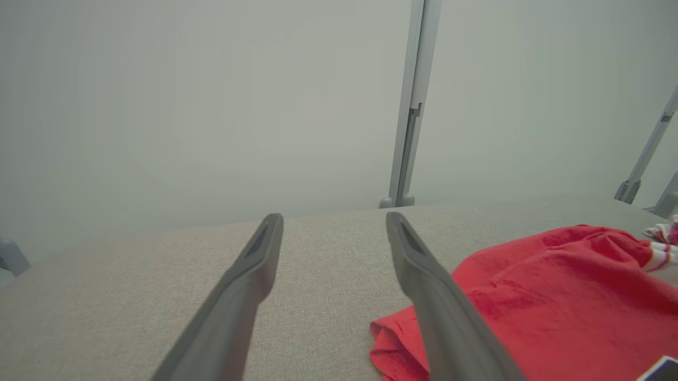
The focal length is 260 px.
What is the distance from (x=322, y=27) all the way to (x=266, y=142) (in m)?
0.276

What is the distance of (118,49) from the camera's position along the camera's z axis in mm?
471

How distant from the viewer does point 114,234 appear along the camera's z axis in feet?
2.067

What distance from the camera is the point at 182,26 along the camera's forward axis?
0.480m

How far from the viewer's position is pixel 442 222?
0.405 meters

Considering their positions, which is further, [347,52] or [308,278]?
[347,52]

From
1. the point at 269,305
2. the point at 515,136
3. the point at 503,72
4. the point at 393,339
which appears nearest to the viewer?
the point at 393,339

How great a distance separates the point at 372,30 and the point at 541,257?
554 millimetres

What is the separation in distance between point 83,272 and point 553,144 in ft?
3.841

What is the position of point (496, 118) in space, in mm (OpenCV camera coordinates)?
(454, -239, 737)

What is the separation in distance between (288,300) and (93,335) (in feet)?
0.582

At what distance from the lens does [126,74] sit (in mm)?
492

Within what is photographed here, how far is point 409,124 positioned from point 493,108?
0.826ft

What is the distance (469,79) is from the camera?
0.668 meters

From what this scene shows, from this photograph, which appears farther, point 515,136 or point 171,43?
point 515,136

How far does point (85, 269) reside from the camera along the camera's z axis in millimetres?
309

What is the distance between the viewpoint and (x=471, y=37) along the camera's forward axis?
61.9 cm

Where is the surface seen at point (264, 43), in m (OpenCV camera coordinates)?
(-0.155, -0.326, 0.526)

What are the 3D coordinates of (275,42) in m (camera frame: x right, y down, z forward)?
(-0.133, -0.330, 0.529)

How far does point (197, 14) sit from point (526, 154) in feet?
3.157

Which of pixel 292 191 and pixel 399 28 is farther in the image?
pixel 292 191

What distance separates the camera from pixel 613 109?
31.68 inches

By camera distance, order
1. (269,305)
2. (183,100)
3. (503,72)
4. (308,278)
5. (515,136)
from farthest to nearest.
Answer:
(515,136) → (503,72) → (183,100) → (308,278) → (269,305)
